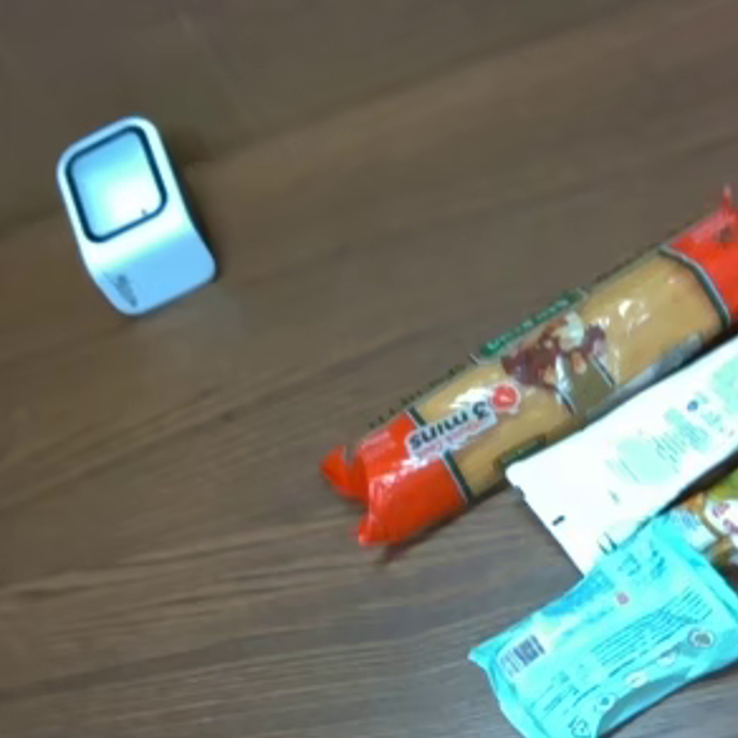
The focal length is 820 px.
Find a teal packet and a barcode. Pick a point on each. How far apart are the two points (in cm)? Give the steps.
Teal packet: pixel (648, 628), depth ≈ 39.9 cm
Barcode: pixel (524, 653), depth ≈ 41.7 cm
Difference in the image plane ≈ 5.9 cm
Depth difference = 41.7 − 39.9 = 1.8 cm
Distance = √(difference in the image plane² + depth difference²) = √(5.9² + 1.8²) = 6.2 cm
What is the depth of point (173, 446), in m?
0.59
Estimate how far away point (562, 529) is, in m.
0.45
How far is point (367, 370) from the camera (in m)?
0.57
